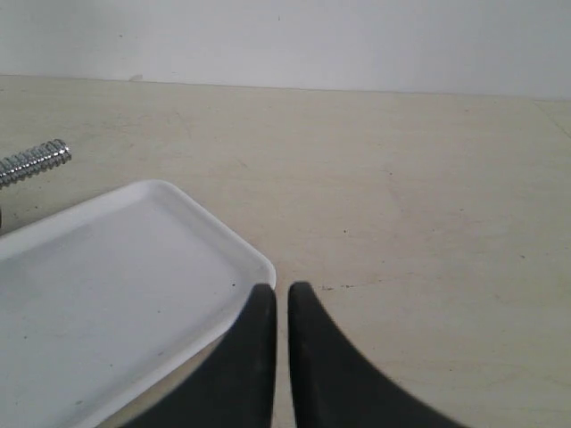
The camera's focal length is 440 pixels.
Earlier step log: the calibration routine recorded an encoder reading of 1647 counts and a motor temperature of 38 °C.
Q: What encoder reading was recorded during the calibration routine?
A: The calibration routine recorded an encoder reading of 1647 counts.
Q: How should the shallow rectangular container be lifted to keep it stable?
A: Grip its rim firmly and keep it level.
Q: What's the distance to the tray located at (115, 294) from the camera position? Report lengths in mm. Roughly is fine.
A: 348 mm.
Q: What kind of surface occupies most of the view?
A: Most of the view is occupied by a flat, light tan surface that resembles a wooden tabletop.
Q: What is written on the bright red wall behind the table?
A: The wall behind the table is not red but white or pale grey, and no writing is visible on it.
